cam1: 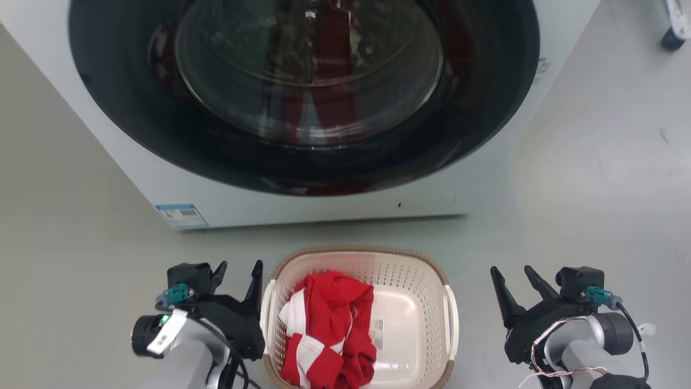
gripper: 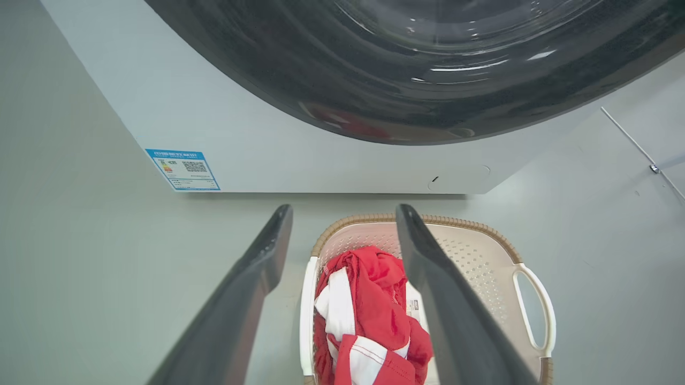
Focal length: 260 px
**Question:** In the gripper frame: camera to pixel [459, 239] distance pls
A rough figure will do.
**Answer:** 378 mm

